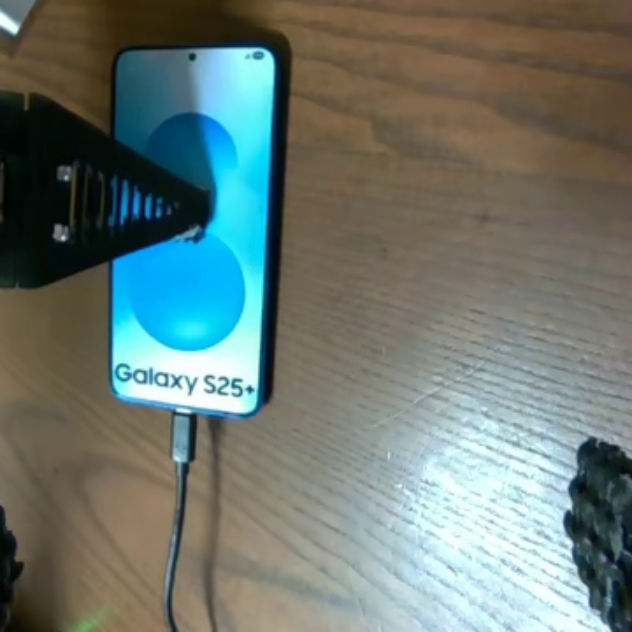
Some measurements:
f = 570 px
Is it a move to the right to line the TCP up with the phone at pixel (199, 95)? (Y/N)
N.
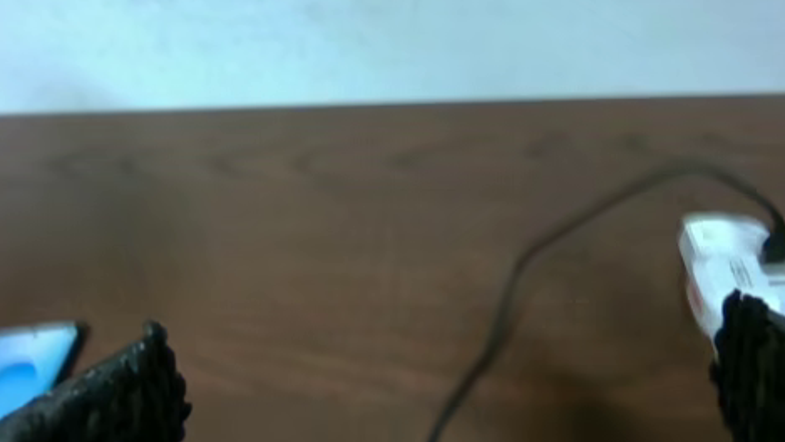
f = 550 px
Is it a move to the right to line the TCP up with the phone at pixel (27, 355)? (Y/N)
N.
